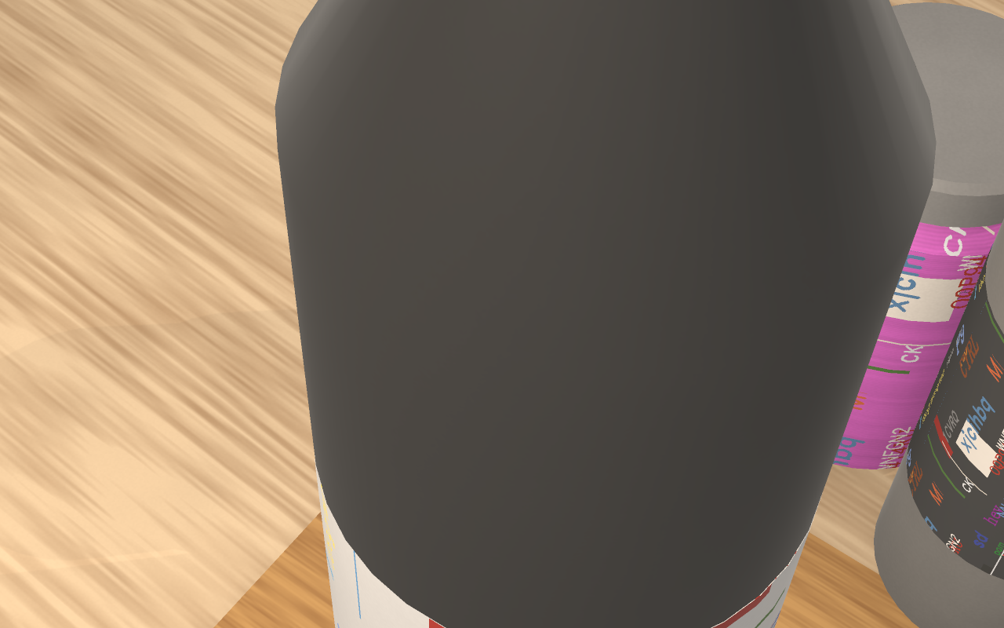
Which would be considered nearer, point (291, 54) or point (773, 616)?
point (291, 54)

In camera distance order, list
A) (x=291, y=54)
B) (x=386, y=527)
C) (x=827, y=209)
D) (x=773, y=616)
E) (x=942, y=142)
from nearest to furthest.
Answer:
(x=827, y=209) → (x=291, y=54) → (x=386, y=527) → (x=773, y=616) → (x=942, y=142)

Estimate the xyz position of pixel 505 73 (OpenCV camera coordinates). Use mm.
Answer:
(0, -26, 178)

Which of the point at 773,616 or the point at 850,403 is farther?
the point at 773,616

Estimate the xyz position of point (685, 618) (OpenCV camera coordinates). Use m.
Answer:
(0.028, 0.046, 0.247)

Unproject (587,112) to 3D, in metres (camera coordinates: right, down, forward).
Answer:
(0.009, -0.022, 0.177)

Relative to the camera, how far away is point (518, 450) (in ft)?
0.677

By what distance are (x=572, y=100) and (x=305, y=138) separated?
0.042 metres

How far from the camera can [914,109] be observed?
20.5 centimetres

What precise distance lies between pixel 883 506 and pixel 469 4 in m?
0.294

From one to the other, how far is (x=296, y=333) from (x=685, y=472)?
0.938 feet

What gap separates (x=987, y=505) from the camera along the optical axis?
0.375m

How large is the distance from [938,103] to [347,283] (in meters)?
0.221

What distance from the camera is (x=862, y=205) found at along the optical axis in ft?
0.636

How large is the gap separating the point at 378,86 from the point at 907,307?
0.769 ft

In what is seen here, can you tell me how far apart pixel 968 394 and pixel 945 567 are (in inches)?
2.35

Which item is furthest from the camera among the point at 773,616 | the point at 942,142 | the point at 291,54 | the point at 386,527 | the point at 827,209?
the point at 942,142

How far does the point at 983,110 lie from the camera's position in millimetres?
378

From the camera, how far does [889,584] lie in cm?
43.1

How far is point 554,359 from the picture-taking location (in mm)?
190

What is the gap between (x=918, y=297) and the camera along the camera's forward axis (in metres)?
0.390

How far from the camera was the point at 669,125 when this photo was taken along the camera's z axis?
0.177 m
